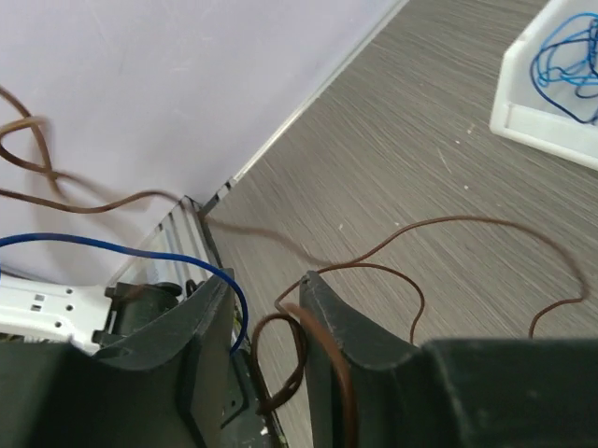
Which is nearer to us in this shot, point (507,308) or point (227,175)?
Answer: point (507,308)
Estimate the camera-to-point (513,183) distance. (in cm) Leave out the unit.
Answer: 36
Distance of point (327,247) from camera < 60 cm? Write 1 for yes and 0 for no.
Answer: 1
